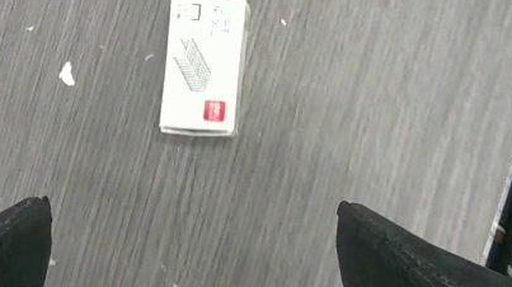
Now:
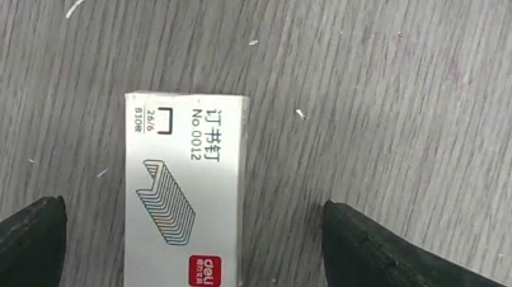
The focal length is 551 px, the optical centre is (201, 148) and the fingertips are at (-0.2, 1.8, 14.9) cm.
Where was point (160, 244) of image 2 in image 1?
[186, 91]
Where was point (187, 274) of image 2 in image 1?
[202, 112]
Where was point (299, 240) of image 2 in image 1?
[278, 107]
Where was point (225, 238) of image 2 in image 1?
[230, 88]
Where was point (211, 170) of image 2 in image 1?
[223, 43]
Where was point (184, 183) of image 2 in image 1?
[205, 52]
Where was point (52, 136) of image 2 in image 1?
[117, 31]
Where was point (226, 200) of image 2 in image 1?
[232, 63]
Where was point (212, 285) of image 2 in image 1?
[219, 120]
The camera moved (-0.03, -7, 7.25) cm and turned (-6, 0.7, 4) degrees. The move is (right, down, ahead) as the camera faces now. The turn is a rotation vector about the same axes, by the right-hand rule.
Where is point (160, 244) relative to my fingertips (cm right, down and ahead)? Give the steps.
In image 1: (186, 91)
Lens distortion: small
Without the rotation = (186, 91) rotated by (6, -0.7, -4) degrees = (173, 33)
Disparity in y = 33 - 244 = -211 px
Pixels from centre = 33 - 148 = -115 px
Depth = (focal length · move down - pixels from centre · move ahead) / disparity = (551 · (-7) - (-115) · 7.25) / (-211) = (-3857 - (-833.75)) / (-211) = -3023.25 / (-211) = 14.3 cm
Right of the camera = (x - centre x) · depth / focal length = (160 - 201) · 14.3 / 551 = -1.1 cm
Down from the camera = (y - centre y) · depth / focal length = (244 - 148) · 14.3 / 551 = 2.5 cm
From the fingertips = (right, down, depth) - fingertips = (-1.1, 2.5, 14.3) - (-0.2, 1.8, 14.9) = (-0.9, 0.7, -0.6) cm
Between the fingers? yes
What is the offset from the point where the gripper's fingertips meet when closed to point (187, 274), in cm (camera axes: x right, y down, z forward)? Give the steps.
In image 1: (202, 112)
Lens distortion: small
Without the rotation = (202, 112) rotated by (6, -0.7, -4) degrees = (191, 54)
Disparity in y = 54 - 274 = -220 px
Pixels from centre = 54 - 148 = -94 px
Depth = (focal length · move down - pixels from centre · move ahead) / disparity = (551 · (-7) - (-94) · 7.25) / (-220) = (-3857 - (-681.5)) / (-220) = -3175.5 / (-220) = 14.4 cm
Right of the camera = (x - centre x) · depth / focal length = (187 - 201) · 14.4 / 551 = -0.4 cm
Down from the camera = (y - centre y) · depth / focal length = (274 - 148) · 14.4 / 551 = 3.3 cm
From the fingertips = (right, down, depth) - fingertips = (-0.4, 3.3, 14.4) - (-0.2, 1.8, 14.9) = (-0.2, 1.5, -0.5) cm
Between the fingers? yes
